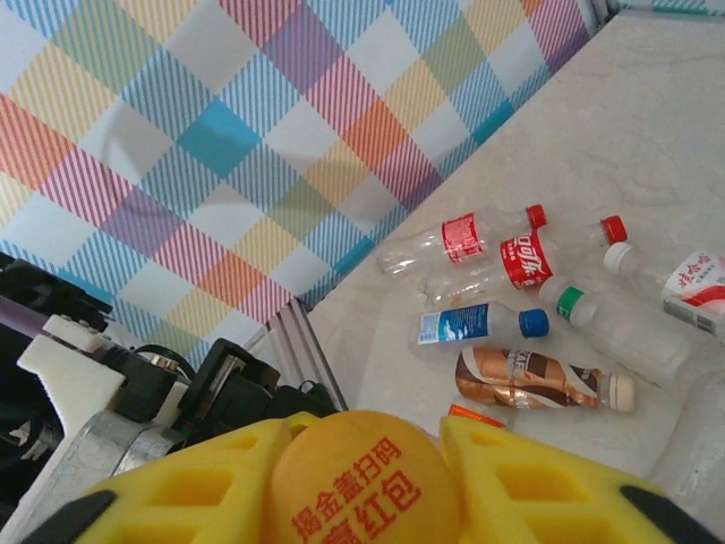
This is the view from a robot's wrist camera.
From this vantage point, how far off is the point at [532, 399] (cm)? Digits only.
43.3
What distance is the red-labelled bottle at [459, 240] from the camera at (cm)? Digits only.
58.6
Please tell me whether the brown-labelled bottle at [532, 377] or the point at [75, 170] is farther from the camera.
point at [75, 170]
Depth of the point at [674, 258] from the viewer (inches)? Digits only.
18.0
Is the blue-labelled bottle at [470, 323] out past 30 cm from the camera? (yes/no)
Yes.
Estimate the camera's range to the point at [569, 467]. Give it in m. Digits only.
0.069
